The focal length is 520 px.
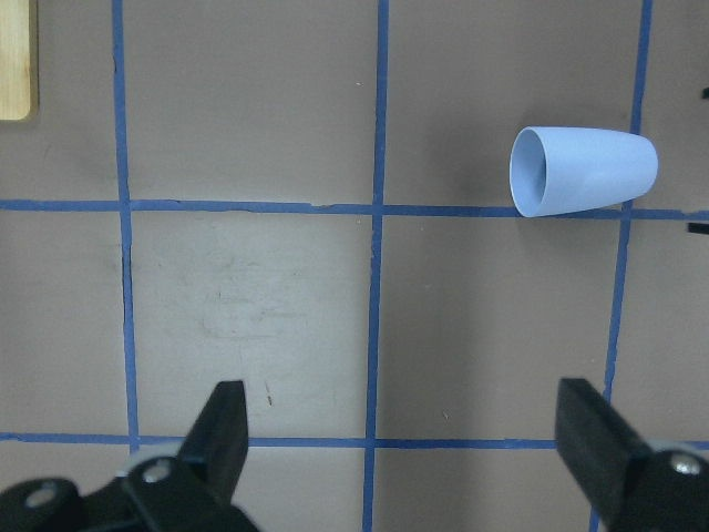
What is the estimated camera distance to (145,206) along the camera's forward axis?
1.620 ft

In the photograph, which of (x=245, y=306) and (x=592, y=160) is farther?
(x=245, y=306)

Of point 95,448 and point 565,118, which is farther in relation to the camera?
point 95,448

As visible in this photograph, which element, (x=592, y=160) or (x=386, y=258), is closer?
(x=592, y=160)

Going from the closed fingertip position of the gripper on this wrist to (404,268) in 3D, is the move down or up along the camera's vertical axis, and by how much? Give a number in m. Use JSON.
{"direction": "up", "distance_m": 0.034}

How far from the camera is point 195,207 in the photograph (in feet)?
1.621

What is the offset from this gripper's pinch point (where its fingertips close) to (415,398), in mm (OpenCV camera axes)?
(42, 98, 368)

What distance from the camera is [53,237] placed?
0.497m

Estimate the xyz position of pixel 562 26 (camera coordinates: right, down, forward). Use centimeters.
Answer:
(18.3, -21.9, 47.5)

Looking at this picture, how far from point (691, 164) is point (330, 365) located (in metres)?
0.402

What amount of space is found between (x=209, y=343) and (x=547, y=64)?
1.375ft

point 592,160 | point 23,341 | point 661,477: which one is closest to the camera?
point 661,477

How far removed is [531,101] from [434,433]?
1.121 ft

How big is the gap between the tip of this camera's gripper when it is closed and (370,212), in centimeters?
35.0

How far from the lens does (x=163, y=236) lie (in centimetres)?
49.8

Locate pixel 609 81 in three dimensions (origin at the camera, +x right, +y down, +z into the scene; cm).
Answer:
(23.0, -17.1, 48.4)

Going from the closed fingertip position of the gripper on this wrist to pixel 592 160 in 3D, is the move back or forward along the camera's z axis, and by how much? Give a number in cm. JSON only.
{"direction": "forward", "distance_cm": 26.4}

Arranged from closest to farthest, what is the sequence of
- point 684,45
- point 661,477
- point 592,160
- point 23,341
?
point 661,477 < point 592,160 < point 684,45 < point 23,341

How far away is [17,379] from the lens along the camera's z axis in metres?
0.518

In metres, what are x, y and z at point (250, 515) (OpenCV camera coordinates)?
(-0.119, 0.265, 0.545)

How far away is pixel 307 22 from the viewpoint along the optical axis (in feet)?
1.546

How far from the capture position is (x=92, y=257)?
19.70 inches

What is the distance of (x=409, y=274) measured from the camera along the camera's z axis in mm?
508

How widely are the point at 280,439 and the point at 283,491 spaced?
5.8 cm

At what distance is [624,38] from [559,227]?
18.3 cm

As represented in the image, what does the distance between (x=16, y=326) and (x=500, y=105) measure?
1.694 feet

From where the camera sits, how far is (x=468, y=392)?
527 millimetres
